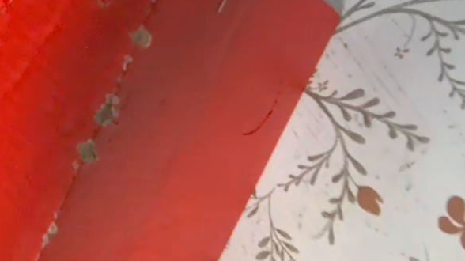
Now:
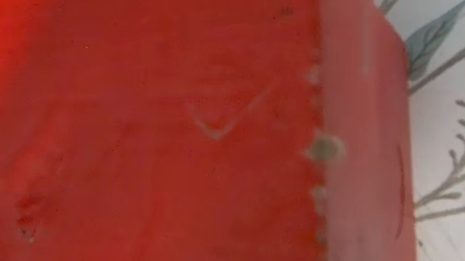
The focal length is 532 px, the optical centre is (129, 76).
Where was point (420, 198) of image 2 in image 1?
[345, 13]
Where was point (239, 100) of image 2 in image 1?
moved
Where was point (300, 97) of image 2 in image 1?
moved
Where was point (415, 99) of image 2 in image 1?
out of view
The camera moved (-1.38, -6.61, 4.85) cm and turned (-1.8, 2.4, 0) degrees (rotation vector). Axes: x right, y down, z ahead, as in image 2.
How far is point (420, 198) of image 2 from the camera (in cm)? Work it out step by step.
In image 1: (345, 13)
Lens distortion: small, but non-square pixels can throw off triangulation
Estimated depth ≈ 16.6 cm
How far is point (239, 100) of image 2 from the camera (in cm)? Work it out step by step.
In image 1: it moved, so can't triangulate
Estimated depth ≈ 7.7 cm
